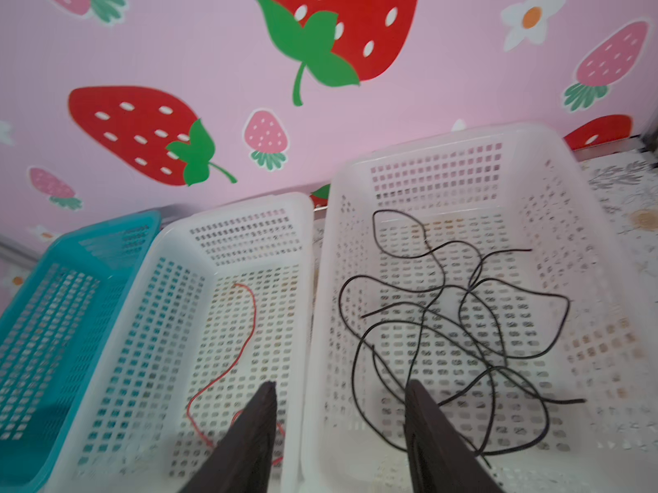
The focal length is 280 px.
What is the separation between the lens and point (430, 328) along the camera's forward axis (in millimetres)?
321

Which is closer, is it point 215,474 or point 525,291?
point 215,474

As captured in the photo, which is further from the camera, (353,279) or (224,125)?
(224,125)

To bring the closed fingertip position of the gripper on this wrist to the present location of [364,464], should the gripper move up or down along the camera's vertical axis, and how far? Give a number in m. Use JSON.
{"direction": "down", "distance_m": 0.130}

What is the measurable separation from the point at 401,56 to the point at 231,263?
0.381 meters

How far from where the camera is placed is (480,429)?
266 mm

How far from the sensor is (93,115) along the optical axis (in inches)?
15.60

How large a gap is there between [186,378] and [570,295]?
481 mm

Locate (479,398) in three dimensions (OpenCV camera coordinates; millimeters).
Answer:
(155, 145, 279)

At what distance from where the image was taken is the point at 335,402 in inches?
10.02

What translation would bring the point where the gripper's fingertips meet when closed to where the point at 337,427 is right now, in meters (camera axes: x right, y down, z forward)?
(0.005, 0.102, 0.153)

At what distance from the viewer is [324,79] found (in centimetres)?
34.5

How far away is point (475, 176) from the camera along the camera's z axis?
14.09 inches

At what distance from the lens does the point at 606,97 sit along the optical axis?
0.345 metres

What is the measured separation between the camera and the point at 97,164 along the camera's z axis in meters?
0.463

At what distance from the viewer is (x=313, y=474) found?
211 millimetres

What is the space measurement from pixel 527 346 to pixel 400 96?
315mm

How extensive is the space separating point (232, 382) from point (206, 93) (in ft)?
1.185

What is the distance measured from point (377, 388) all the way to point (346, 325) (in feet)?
0.292

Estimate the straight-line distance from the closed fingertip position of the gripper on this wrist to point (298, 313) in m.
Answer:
0.191

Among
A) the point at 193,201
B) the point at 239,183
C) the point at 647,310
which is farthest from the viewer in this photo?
the point at 193,201

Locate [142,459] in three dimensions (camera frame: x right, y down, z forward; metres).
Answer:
(-0.222, 0.239, 0.346)

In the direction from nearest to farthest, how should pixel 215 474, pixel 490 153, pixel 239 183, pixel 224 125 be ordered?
pixel 215 474 → pixel 490 153 → pixel 224 125 → pixel 239 183

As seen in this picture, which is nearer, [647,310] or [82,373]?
[647,310]

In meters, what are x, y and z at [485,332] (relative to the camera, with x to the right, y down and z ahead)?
(0.178, 0.091, 0.307)

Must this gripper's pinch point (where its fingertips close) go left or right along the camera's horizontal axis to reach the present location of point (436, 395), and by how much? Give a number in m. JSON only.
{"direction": "right", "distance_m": 0.113}

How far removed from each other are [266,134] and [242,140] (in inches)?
1.56
